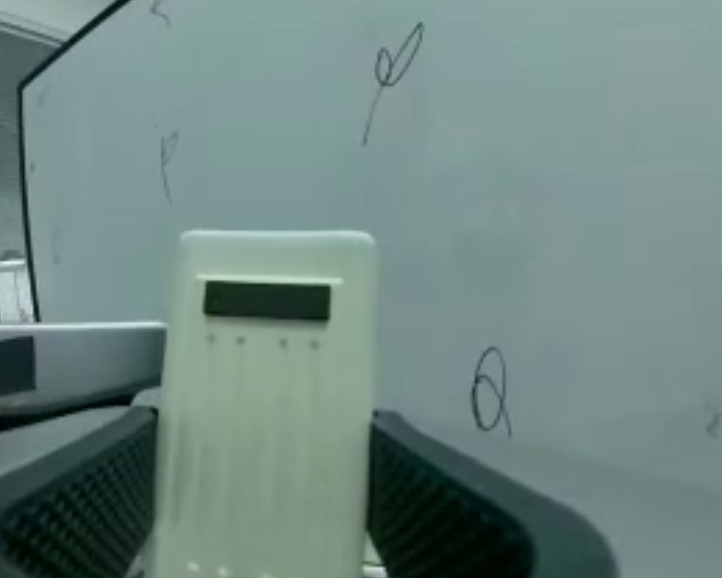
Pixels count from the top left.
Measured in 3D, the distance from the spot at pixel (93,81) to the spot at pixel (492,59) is 63 centimetres.
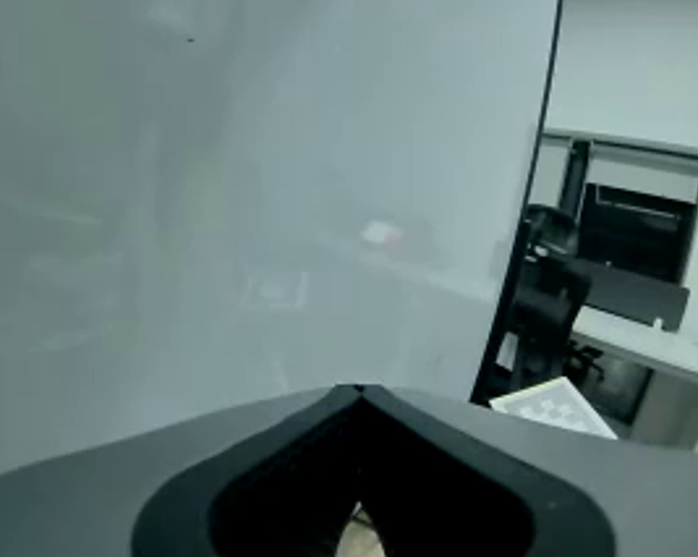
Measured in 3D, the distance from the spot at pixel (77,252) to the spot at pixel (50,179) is 3 centimetres.
